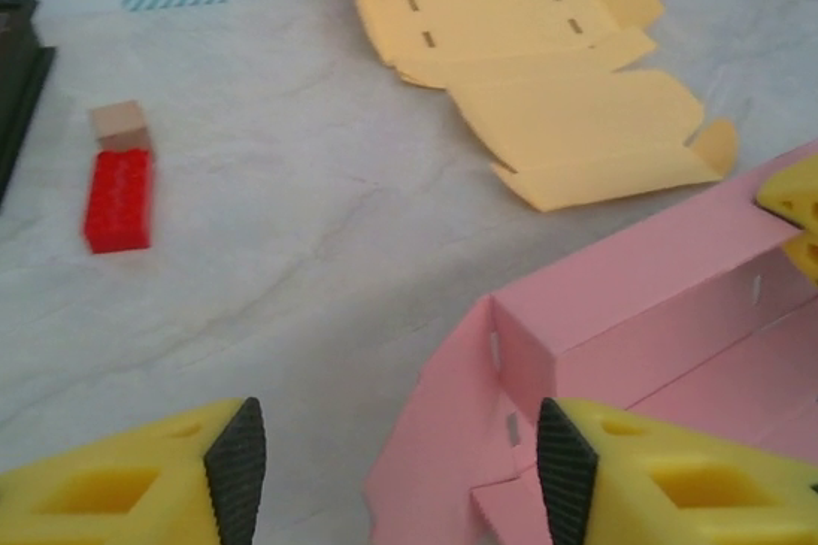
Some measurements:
Horizontal move in the image needed to bring the wooden block near column 120, row 124 to the pink paper box near column 682, row 321: right.
Sliding the pink paper box near column 682, row 321 over to the wooden block near column 120, row 124 would move it in the image in this vertical direction: up.
